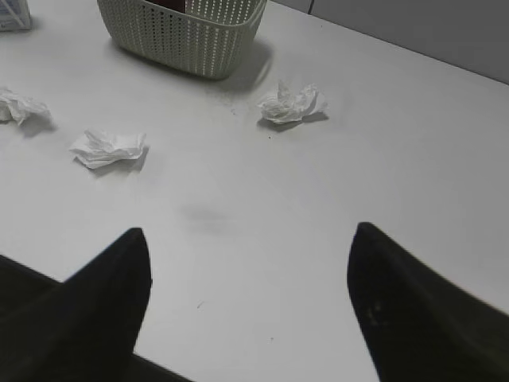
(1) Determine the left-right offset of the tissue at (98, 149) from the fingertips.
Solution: The sideways correction needed to align the end effector with the tissue at (98, 149) is 6.0 inches to the left.
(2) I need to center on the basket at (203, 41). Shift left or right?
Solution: For alignment with the basket, the direction of travel is left.
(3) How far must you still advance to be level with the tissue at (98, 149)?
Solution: The approach-axis offset between the TCP and the tissue at (98, 149) is 11.1 inches.
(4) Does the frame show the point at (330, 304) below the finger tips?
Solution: Yes.
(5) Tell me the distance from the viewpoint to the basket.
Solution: The estimated depth of the basket from the camera is 18.3 inches.
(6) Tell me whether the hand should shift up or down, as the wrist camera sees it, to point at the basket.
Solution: In the camera picture, the vertical way to aim at the basket is up.
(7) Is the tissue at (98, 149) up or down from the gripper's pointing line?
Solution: To aim directly at the tissue at (98, 149), the end effector must shift, in its own frame, down.
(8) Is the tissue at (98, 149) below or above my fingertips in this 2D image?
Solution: The tissue at (98, 149) appears above the fingertips in the 2D image.
